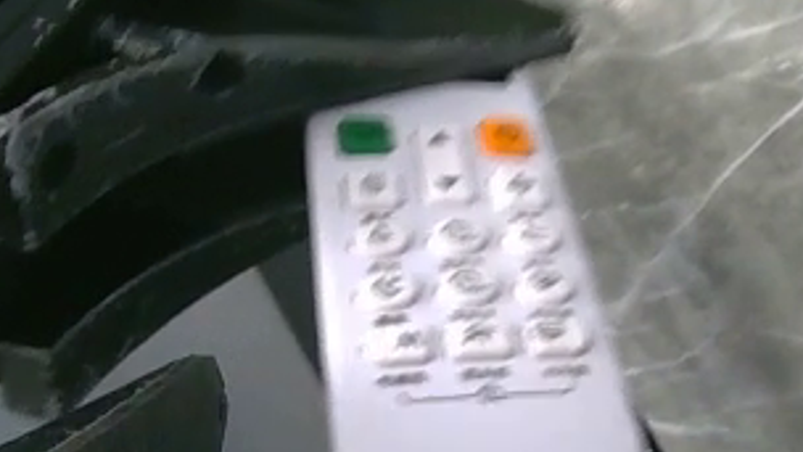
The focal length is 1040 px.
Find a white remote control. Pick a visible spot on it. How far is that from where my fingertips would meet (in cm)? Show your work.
Where the fingertips would meet: at (511, 385), depth ~ 14.9 cm
White remote control: at (484, 426), depth ~ 15.5 cm
Forward = object depth - fingertip depth = 15.5 - 14.9 = 0.6 cm
Right of the fingertips ~ -0.4 cm
Down from the fingertips ~ 0.7 cm
Distance = sqrt(forward**2 + right**2 + down**2) = sqrt(0.6**2 + (-0.4)**2 + 0.7**2) = 1.0 cm
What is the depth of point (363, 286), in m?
0.17
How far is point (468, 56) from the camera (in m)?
0.20
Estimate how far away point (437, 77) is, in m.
0.20
